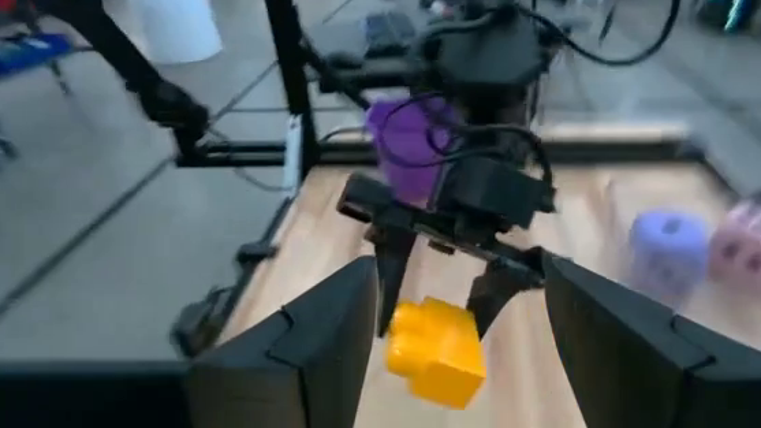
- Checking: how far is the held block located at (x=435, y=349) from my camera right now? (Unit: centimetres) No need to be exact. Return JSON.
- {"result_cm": 27}
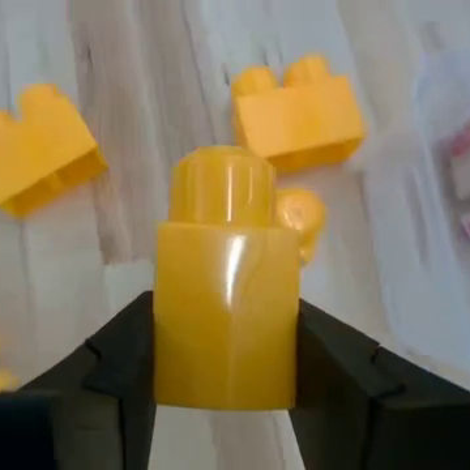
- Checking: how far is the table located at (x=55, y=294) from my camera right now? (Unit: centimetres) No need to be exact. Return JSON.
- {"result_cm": 25}
